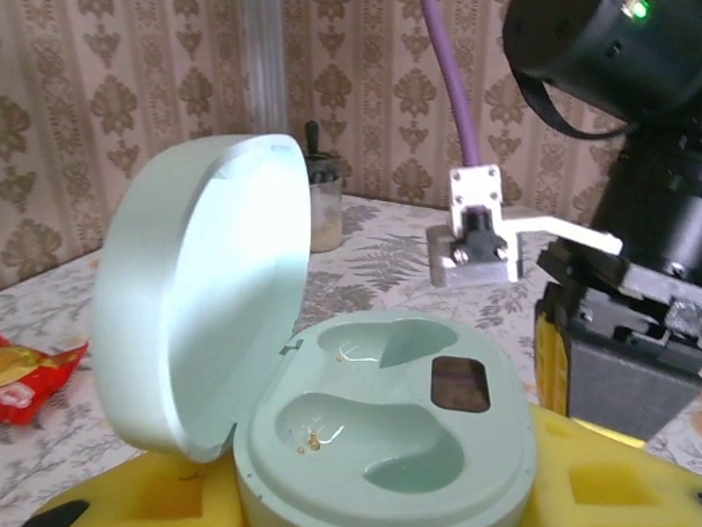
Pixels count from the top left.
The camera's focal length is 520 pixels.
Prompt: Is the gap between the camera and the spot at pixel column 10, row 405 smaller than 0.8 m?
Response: Yes.

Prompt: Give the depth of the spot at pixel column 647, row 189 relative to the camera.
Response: ~0.210 m.

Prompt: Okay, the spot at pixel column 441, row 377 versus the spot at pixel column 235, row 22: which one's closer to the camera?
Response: The spot at pixel column 441, row 377.

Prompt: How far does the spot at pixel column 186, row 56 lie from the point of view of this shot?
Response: ~0.734 m.

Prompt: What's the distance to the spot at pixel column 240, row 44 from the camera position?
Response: ~0.821 m.

